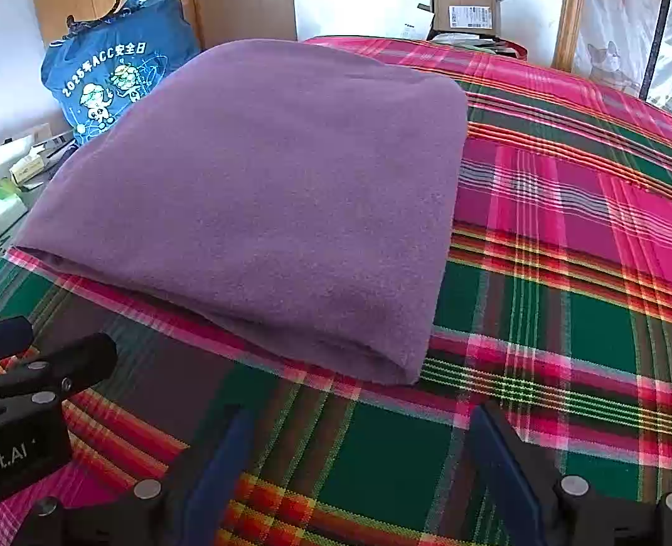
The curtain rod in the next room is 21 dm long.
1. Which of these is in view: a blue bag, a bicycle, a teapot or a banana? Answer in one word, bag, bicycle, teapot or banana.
Bag
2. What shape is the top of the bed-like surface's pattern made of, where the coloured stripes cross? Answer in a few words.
Squares and rectangles
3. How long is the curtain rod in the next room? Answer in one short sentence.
The curtain rod in the next room is 21 dm long.
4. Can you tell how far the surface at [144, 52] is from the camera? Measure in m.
0.552 metres
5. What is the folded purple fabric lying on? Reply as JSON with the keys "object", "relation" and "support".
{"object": "folded purple fabric", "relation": "on", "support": "plaid cloth"}
